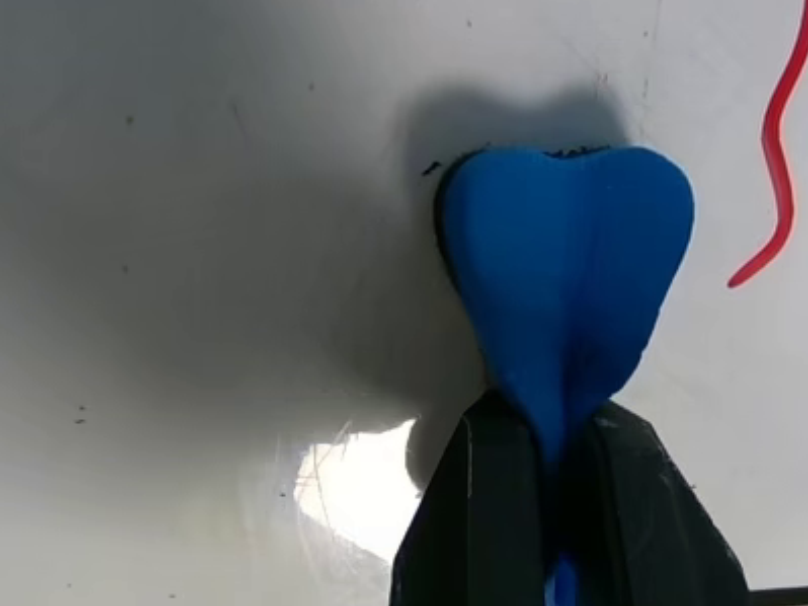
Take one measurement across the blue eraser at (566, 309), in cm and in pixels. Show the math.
Physical size ≈ 3.9 cm
Opposite edges: (564, 155), (568, 439)
Size in the image = √((568 - 564)² + (439 - 155)²) = 284 px
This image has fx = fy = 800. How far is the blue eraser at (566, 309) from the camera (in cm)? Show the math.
Distance = focal length × physical size / size in the image = 800 × 3.9 / 284 = 11.0 cm
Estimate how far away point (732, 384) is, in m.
0.146
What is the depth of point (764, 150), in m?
0.129
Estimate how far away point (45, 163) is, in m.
0.097
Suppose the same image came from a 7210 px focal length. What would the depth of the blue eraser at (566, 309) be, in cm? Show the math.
Distance = focal length × physical size / size in the image = 7210 × 3.9 / 284 = 99.0 cm
